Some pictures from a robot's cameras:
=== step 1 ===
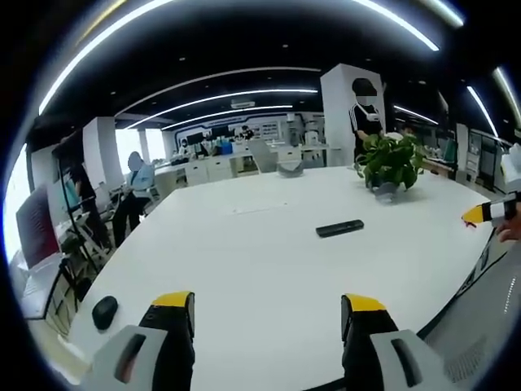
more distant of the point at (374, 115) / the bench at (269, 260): The point at (374, 115)
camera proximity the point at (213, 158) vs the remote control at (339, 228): The remote control at (339, 228)
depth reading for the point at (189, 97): 3439 mm
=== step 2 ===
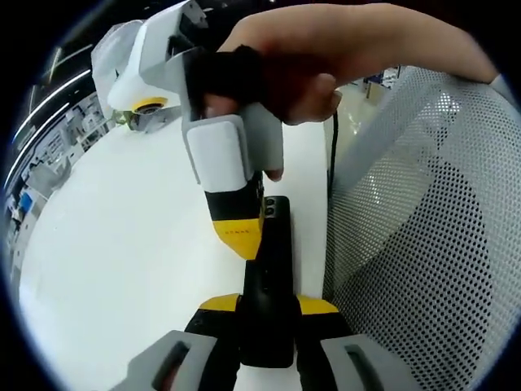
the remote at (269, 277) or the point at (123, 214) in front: The remote at (269, 277)
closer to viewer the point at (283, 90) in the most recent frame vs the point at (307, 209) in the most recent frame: The point at (283, 90) in the most recent frame
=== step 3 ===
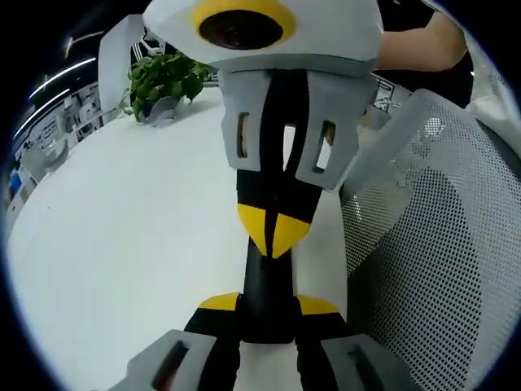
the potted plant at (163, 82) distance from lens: 364 mm
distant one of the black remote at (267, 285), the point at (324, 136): The black remote at (267, 285)
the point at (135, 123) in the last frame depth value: 438 mm
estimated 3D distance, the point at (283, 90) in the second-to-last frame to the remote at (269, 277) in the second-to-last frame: 108 mm
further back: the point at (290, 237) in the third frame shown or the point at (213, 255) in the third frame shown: The point at (213, 255) in the third frame shown
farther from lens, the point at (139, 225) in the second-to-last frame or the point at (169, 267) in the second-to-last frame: The point at (139, 225) in the second-to-last frame
